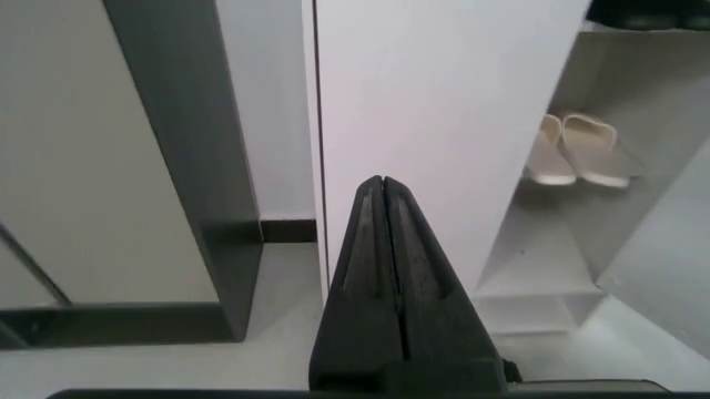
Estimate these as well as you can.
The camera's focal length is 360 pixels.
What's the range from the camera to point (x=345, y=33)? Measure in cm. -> 36.5 centimeters
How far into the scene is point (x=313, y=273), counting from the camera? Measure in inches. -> 35.9 inches
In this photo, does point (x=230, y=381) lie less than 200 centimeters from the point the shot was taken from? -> yes
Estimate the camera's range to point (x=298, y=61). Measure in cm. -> 67.9 centimeters
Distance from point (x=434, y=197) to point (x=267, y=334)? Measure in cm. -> 50.0 centimeters
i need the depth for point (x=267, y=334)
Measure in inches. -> 31.2 inches
